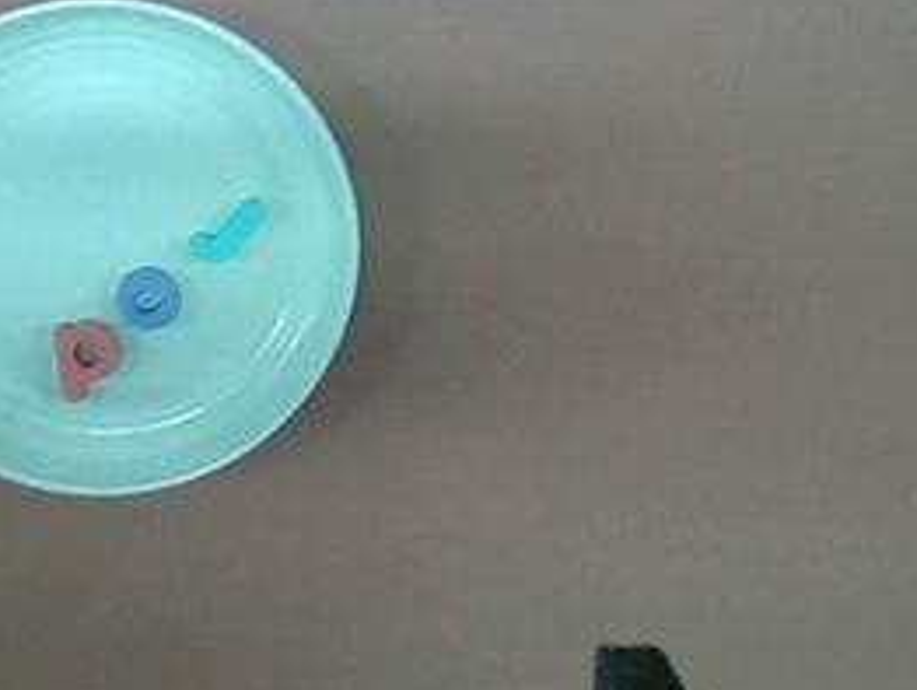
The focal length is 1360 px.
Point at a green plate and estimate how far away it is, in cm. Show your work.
Position in the image: (75, 138)
Endpoints: (99, 1), (99, 492)
Apparent size = 492 − 1 = 491 px
Actual size ≈ 19.4 cm
Depth = focal length × actual size / apparent size = 1360 × 19.4 / 491 = 53.7 cm
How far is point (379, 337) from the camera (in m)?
0.563
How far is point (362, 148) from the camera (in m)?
0.548
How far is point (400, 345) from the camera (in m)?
0.564
